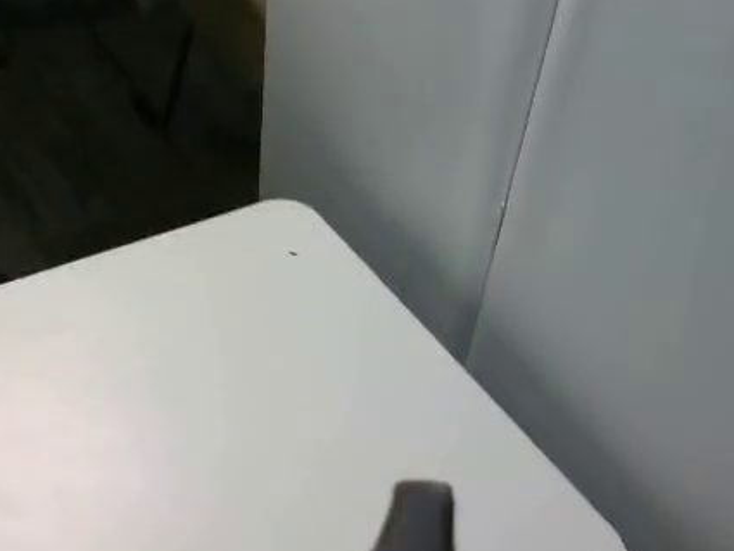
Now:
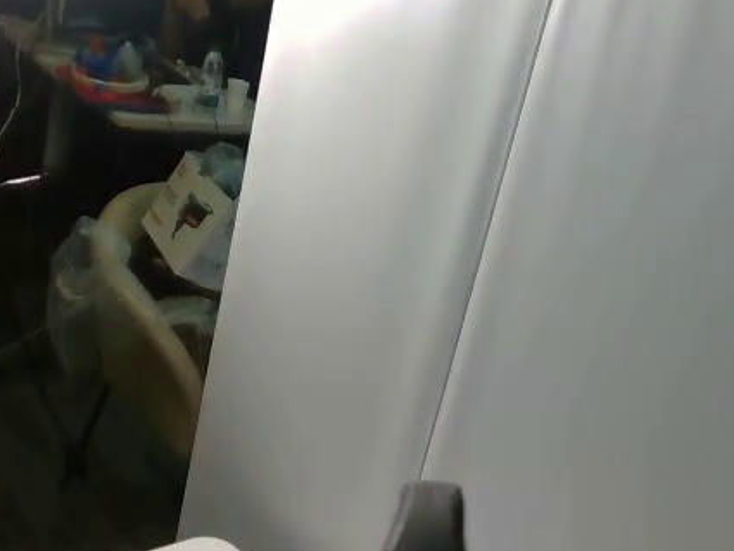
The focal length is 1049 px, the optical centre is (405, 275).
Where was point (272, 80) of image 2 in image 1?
out of view
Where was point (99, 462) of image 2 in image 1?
[196, 105]
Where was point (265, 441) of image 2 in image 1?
[339, 85]
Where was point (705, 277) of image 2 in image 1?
out of view
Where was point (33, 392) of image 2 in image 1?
[121, 32]
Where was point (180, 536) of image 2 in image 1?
[261, 189]
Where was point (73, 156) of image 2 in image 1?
out of view
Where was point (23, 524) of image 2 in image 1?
[124, 172]
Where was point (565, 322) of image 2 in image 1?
out of view
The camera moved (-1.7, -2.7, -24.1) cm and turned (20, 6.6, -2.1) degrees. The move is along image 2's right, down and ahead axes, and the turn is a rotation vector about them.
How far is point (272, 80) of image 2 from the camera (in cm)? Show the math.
Match in image 1: out of view, so can't triangulate
Depth by eye ≈ 117.4 cm
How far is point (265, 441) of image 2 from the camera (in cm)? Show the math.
Match in image 1: (339, 85)
Lens distortion: small
Without the rotation = (339, 85) rotated by (-20, -6.6, 2.1) degrees = (216, 451)
Shift in x = 216 - 265 = -49 px
Pixels from centre = 216 - 405 = -189 px
Depth = (focal length · move right - pixels from centre · move ahead) / shift = (1049 · (-1.7) - (-189) · (-24.1)) / (-49) = (-1783.3 - 4554.9) / (-49) = -6338.2 / (-49) = 129.4 cm
